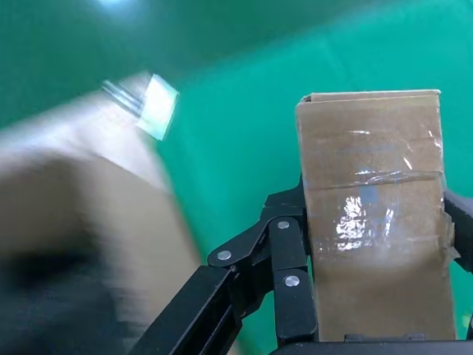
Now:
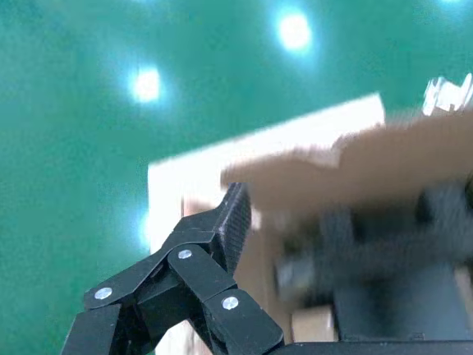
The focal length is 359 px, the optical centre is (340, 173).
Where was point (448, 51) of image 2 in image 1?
[155, 64]
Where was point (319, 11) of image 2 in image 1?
out of view
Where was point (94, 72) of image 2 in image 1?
out of view
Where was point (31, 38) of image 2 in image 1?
out of view
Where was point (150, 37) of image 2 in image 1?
out of view
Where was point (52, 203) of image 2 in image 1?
out of view
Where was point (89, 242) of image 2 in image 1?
out of view
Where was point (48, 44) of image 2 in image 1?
out of view
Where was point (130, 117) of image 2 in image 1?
out of view
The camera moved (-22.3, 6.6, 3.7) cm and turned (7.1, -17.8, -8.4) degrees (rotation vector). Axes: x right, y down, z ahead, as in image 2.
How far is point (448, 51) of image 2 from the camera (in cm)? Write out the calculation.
Same point in image 1: (155, 64)
Lens distortion: small
Without the rotation = (155, 64) rotated by (-7.1, 17.8, 8.4) degrees = (295, 104)
Shift in x = 295 − 448 = -153 px
Pixels from centre = 295 − 340 = -45 px
Depth = (focal length × move right − pixels from centre × move ahead) ÷ shift = (359 × (-22.3) − (-45) × 3.7) ÷ (-153) = (-8005.7 − (-166.5)) ÷ (-153) = -7839.2 ÷ (-153) = 51.2 cm
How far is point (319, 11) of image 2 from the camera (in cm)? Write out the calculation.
Same point in image 1: out of view, so can't triangulate
Depth by eye ≈ 55.0 cm
